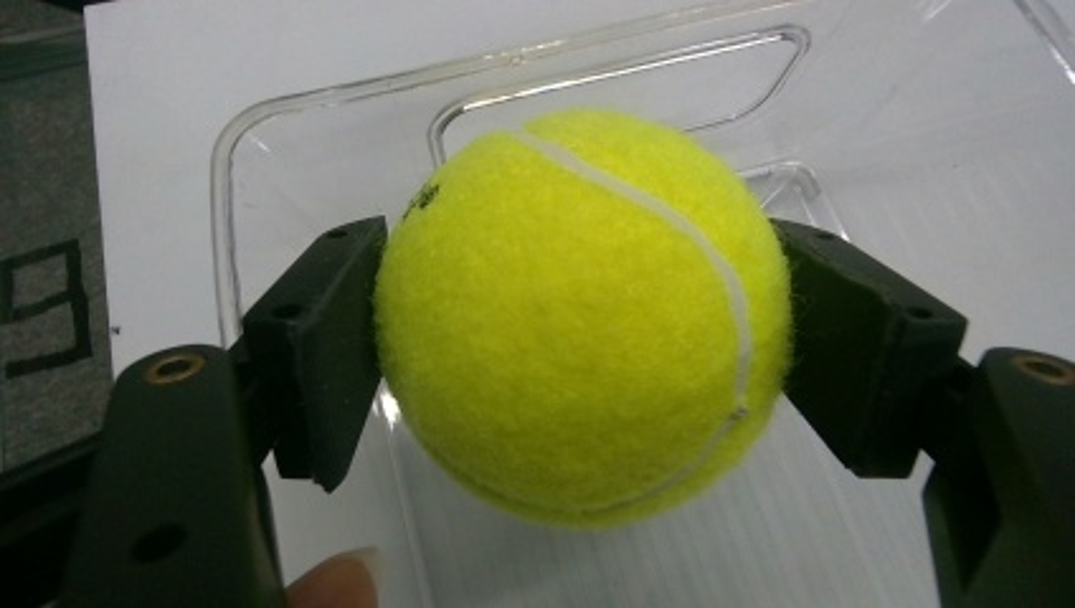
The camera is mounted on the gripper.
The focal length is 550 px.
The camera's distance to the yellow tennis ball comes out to 3 inches.
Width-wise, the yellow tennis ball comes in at 3 inches.
